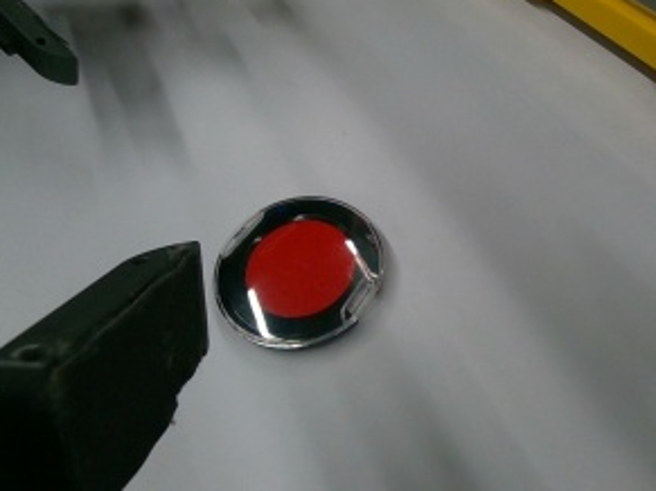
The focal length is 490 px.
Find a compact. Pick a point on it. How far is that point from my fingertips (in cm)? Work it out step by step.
Where the fingertips would meet: pixel (432, 249), depth: about 11.2 cm
Compact: pixel (300, 266), depth: about 17.9 cm
Ahead = object depth - fingertip depth = 17.9 - 11.2 = 6.7 cm
Right of the fingertips: about -4.3 cm
Down from the fingertips: about 1.0 cm
Total distance = sqrt(ahead^2 + right^2 + down^2) = sqrt(6.7^2 + (-4.3)^2 + 1.0^2) = 8.0 cm
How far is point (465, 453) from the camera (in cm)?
14.5
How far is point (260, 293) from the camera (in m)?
0.174
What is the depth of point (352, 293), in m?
0.171
